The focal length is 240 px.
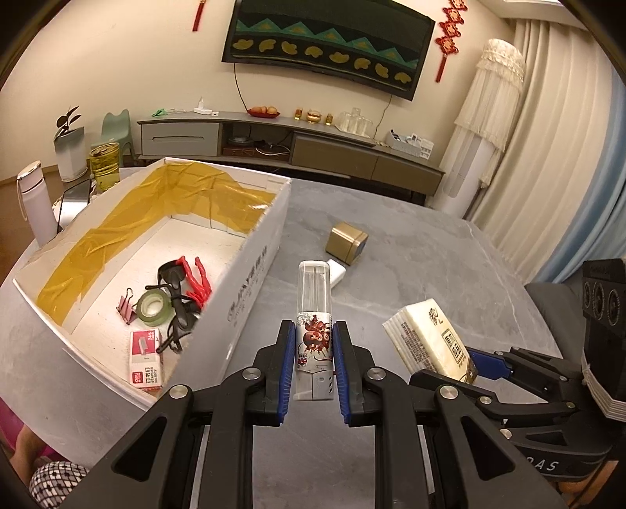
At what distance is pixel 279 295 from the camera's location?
1.047ft

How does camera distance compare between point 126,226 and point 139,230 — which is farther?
point 139,230

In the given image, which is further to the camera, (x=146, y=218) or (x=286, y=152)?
(x=286, y=152)

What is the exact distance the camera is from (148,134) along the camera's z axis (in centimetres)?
118.4

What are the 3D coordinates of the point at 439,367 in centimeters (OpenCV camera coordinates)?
(7.3, 5.9, 11.5)

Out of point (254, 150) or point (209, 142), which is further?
point (254, 150)

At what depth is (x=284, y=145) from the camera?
64.25 inches

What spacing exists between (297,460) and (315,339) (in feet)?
0.52

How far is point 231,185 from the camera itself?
1.086 ft

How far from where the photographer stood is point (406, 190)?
1.77 metres

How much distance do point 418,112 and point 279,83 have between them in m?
1.14

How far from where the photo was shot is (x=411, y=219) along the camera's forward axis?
1.994ft

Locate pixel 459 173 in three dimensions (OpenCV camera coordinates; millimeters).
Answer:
(1164, -722, 1544)

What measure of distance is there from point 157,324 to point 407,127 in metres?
2.12

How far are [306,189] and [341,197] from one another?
9.3cm

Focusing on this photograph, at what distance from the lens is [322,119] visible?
160.3 centimetres

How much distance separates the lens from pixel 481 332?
343mm

